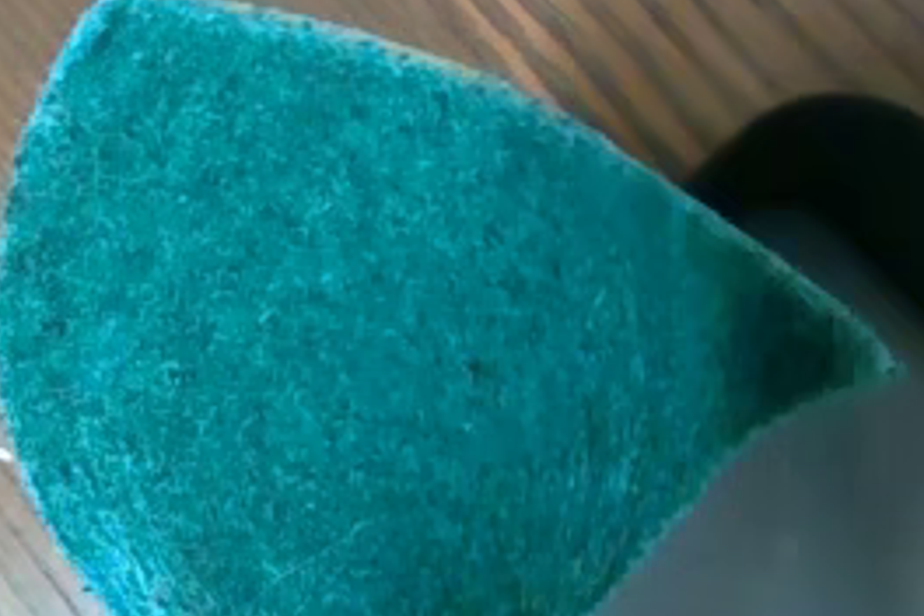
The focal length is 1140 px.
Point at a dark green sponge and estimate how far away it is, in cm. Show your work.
Pixel: (400, 351)
Edge pixels: (52, 80), (596, 605)
Span in the image = sqrt((596 - 52)**2 + (605 - 80)**2) = 756 px
Actual span ~ 5.9 cm
Depth = focal length * actual span / span in the image = 1140 * 5.9 / 756 = 8.9 cm
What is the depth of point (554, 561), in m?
0.083
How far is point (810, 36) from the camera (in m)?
0.237
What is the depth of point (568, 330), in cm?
8.5
